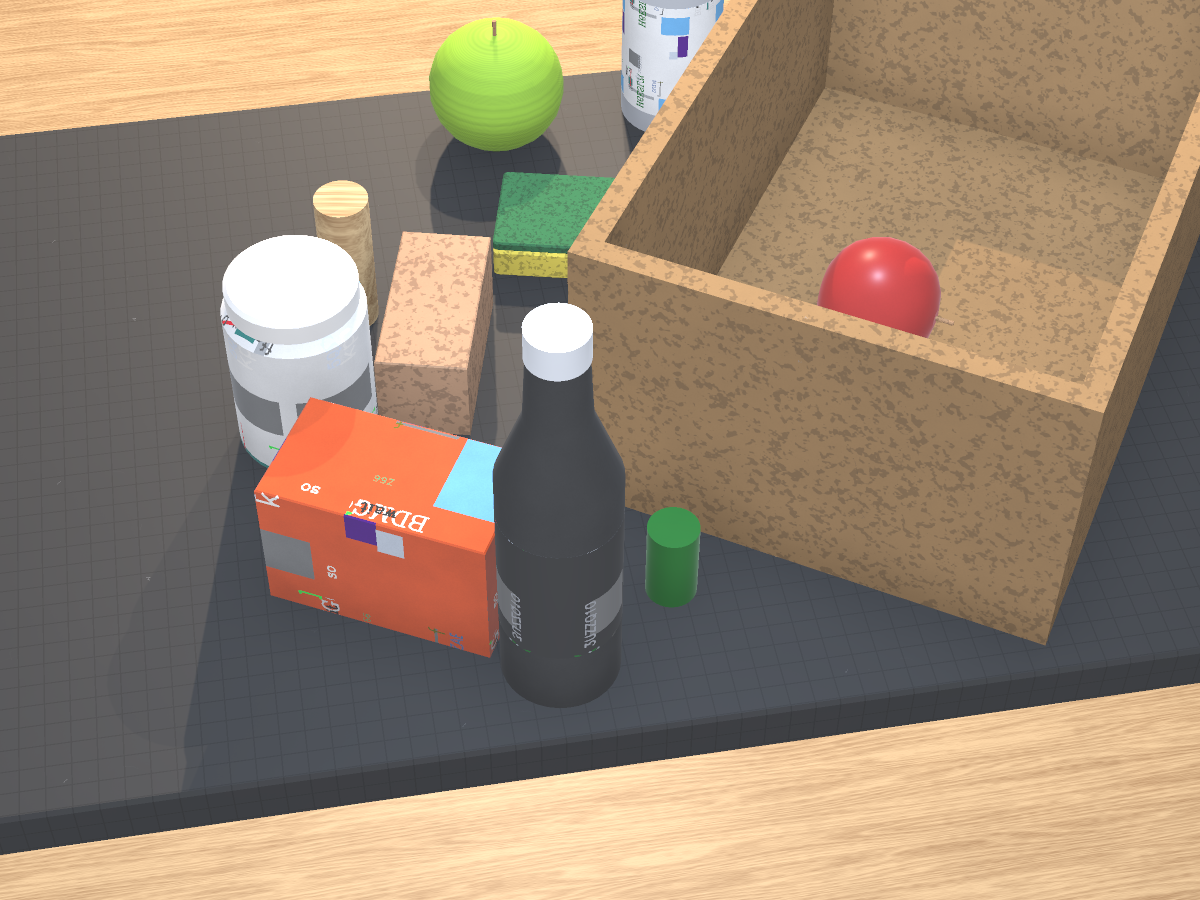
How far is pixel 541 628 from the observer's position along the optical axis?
1.06 metres

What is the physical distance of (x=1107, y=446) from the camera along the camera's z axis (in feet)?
3.64

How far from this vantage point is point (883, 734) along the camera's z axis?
1.93 meters

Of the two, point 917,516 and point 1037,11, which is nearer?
point 917,516

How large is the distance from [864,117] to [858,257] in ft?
0.69

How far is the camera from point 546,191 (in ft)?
4.32

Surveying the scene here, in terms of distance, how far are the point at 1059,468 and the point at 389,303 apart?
379mm

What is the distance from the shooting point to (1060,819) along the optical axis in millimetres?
1871

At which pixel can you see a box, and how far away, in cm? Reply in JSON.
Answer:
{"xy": [384, 525], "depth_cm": 107.5}

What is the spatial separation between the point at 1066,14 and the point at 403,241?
16.00 inches

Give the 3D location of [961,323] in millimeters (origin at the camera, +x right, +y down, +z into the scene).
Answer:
(204, -71, 1280)

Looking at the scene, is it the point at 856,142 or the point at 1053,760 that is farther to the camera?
the point at 1053,760

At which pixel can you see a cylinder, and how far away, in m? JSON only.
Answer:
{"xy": [672, 556], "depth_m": 1.116}

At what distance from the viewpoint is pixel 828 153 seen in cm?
137.7

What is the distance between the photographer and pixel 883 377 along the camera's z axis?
1046mm

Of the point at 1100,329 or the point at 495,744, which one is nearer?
the point at 495,744

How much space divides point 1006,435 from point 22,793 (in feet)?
1.61

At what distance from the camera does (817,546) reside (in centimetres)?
115.0

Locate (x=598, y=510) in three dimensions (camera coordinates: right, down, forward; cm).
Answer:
(-0.1, 2.7, 100.5)
